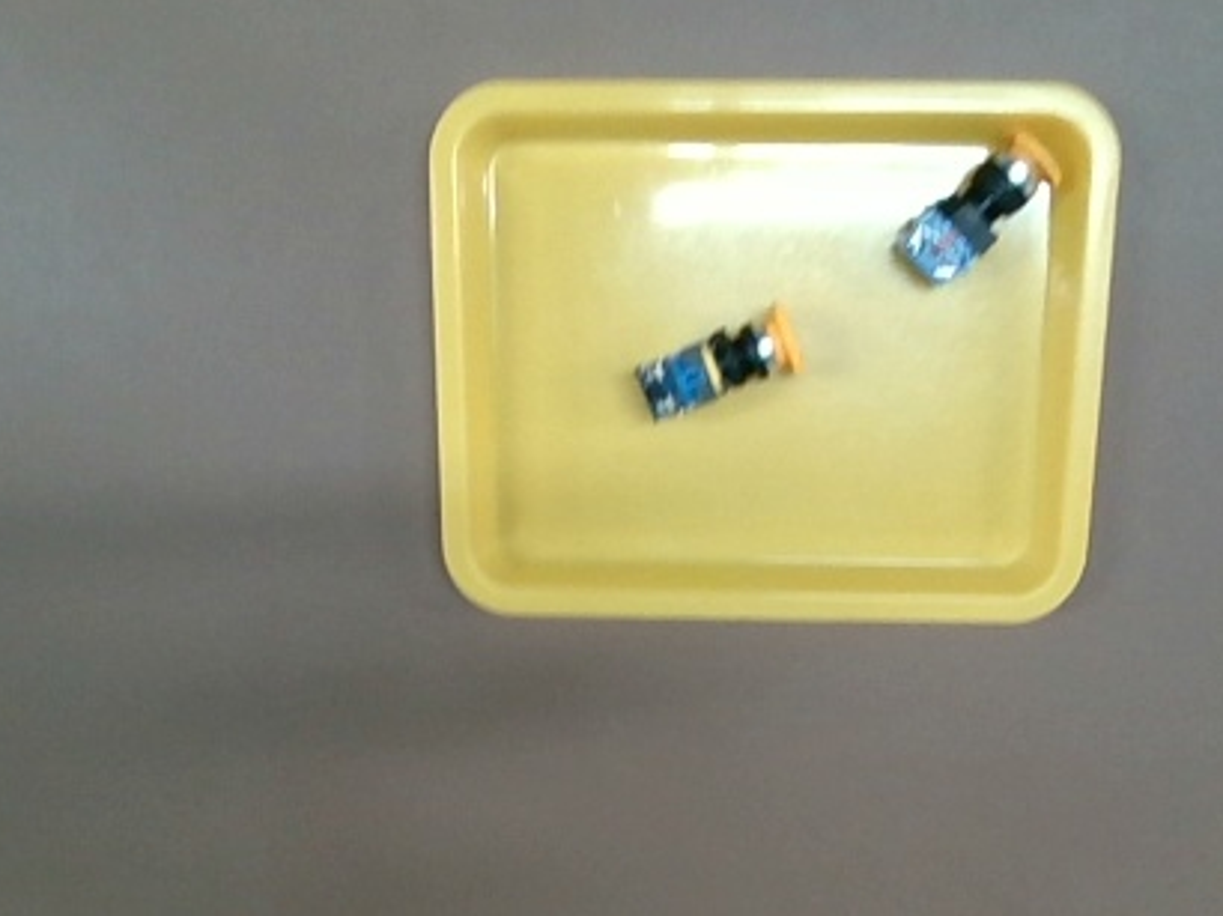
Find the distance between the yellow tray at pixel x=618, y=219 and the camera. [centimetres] 59.0 centimetres.
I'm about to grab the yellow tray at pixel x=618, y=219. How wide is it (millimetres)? 330 millimetres.
